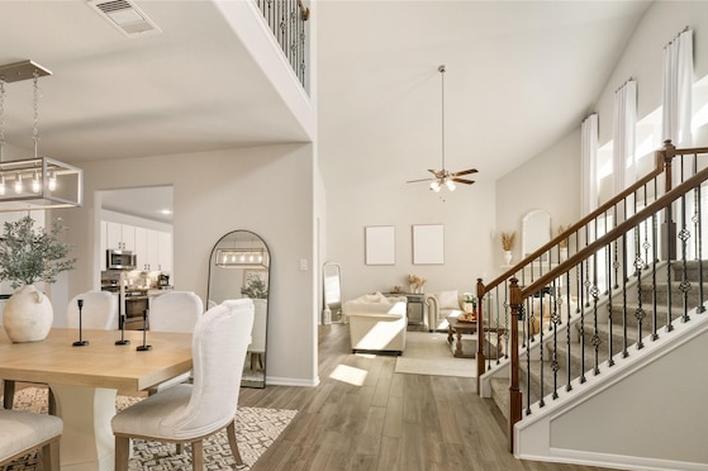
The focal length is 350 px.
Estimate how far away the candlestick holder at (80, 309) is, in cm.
211.3
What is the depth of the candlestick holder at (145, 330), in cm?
196.3
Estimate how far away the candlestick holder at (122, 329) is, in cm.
212.9
